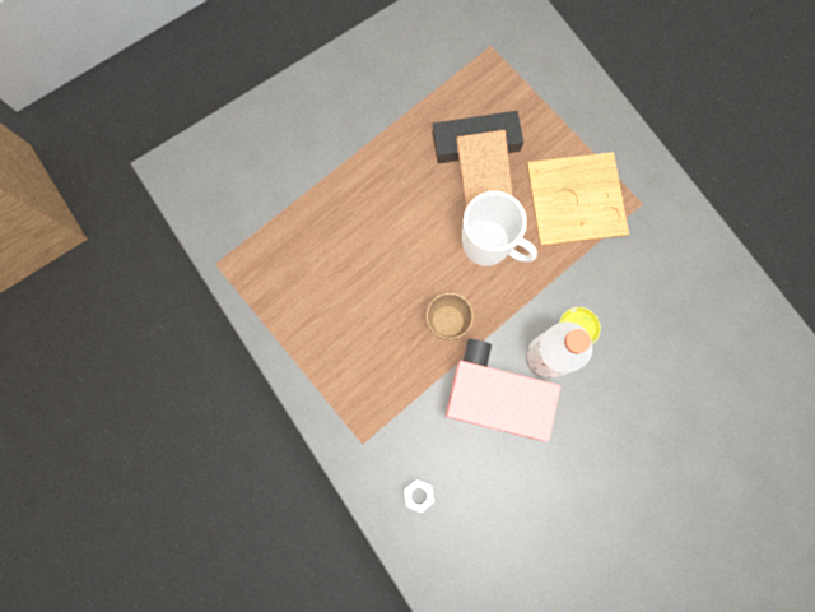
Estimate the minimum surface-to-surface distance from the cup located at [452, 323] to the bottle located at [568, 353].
Roughly 9.2 centimetres.
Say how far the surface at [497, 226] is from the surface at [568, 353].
Roughly 27.4 centimetres.
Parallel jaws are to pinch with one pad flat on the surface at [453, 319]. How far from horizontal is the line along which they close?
Roughly 89°.
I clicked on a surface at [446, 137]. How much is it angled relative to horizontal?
Roughly 0°.
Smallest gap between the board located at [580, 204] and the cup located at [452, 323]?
Roughly 15.5 centimetres.
